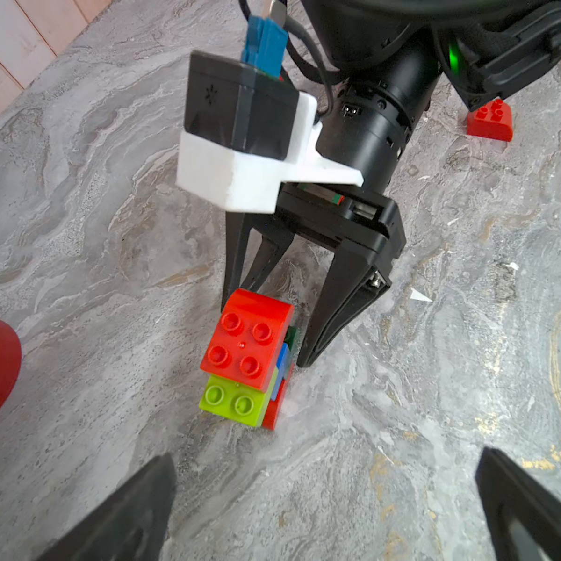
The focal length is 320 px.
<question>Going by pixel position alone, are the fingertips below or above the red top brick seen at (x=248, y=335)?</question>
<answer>below</answer>
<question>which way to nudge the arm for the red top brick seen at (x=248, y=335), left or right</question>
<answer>left</answer>
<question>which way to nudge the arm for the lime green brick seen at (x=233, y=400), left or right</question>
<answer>left</answer>
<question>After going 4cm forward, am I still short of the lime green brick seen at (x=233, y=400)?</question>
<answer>yes</answer>
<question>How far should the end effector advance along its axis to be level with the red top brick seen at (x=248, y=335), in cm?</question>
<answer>roughly 6.6cm</answer>
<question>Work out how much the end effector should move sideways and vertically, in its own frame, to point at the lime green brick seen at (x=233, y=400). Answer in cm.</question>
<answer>4.7cm to the left, 3.2cm down</answer>
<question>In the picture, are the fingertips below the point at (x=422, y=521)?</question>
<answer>no</answer>
